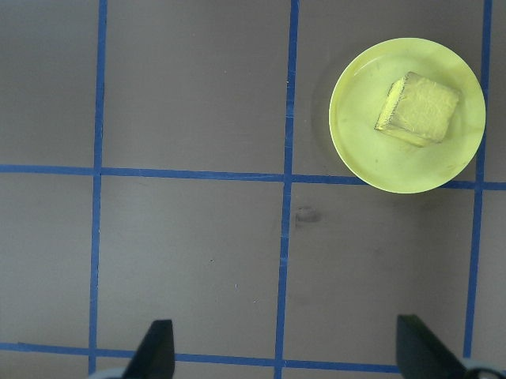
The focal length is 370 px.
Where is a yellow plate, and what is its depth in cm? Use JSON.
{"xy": [394, 166], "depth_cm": 45.2}
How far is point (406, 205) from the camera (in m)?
0.457
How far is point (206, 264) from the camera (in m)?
0.468
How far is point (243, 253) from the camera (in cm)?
46.6
